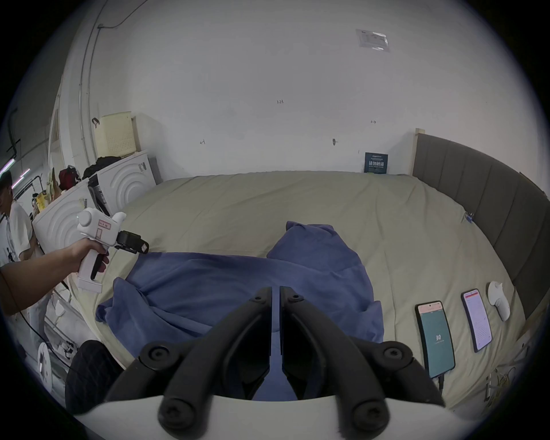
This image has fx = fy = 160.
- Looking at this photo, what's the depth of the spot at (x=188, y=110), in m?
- 0.975 metres.
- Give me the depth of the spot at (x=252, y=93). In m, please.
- 0.861 metres.
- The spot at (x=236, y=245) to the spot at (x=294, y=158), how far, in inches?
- 32.7 inches.
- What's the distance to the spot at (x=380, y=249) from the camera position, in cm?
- 35.4 centimetres.
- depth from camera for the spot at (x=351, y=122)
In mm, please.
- 846 millimetres.
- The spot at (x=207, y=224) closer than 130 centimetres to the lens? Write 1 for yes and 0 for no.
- 1
